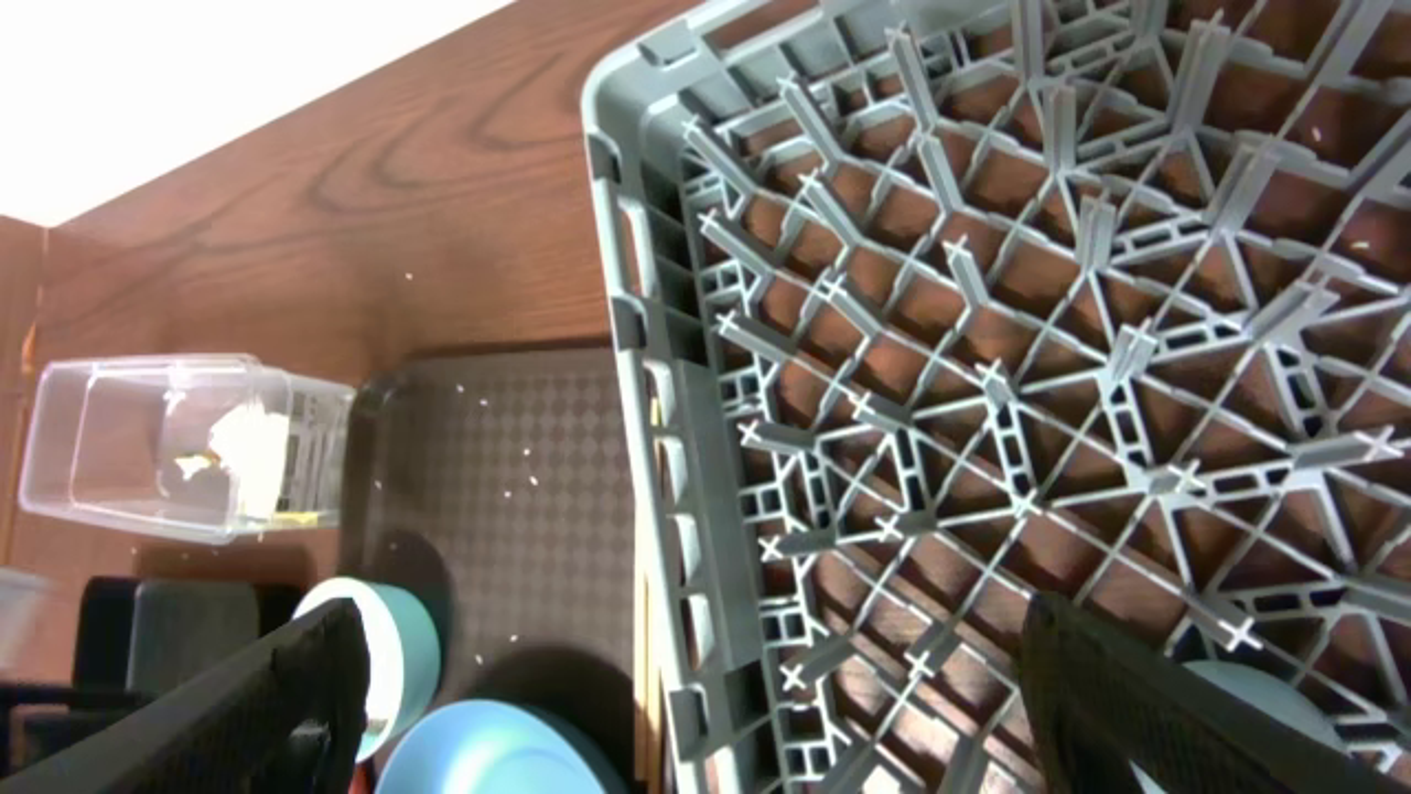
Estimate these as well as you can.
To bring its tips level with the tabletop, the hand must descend 30.0 centimetres.
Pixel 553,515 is 0.0 centimetres above the tabletop.
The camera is 38.8 centimetres above the tabletop.
